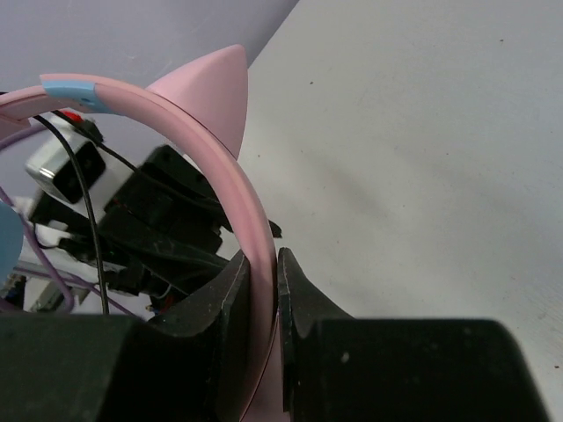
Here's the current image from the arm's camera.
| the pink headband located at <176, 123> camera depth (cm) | 13 |
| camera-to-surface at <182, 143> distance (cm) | 13 |
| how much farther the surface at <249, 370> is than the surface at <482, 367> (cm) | 9 |
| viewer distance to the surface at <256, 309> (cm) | 13 |
